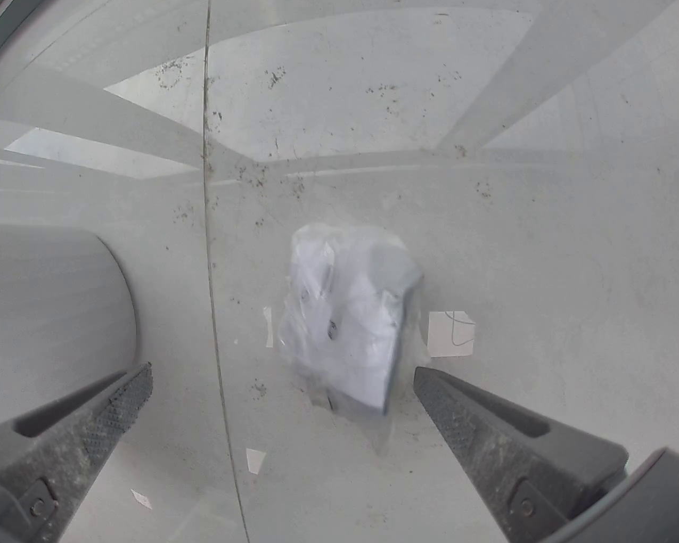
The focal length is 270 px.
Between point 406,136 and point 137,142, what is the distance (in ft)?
0.694

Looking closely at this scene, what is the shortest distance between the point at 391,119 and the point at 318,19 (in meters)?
0.092

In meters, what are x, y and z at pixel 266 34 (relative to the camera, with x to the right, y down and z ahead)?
(-0.046, -0.169, 0.151)

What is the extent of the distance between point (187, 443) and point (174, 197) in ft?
0.750

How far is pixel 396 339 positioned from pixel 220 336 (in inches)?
5.88

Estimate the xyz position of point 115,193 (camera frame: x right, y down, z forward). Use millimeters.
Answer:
(-194, -65, 185)

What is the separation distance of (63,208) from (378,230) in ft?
1.045

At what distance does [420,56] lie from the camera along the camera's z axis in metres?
0.144

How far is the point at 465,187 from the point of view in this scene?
0.515ft

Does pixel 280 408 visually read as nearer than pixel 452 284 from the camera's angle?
No

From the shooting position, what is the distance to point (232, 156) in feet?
0.555

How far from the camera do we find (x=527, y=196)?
0.153 metres

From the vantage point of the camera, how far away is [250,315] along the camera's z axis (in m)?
0.185

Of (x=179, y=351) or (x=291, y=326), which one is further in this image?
(x=179, y=351)

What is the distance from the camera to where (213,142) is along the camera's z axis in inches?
6.64

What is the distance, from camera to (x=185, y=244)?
184 mm

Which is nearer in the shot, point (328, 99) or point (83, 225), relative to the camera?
point (328, 99)

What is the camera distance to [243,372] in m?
0.195

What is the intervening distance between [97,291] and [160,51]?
8.37 inches

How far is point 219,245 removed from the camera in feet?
0.593

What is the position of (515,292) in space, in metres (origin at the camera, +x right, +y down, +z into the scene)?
(0.110, 0.015, 0.163)
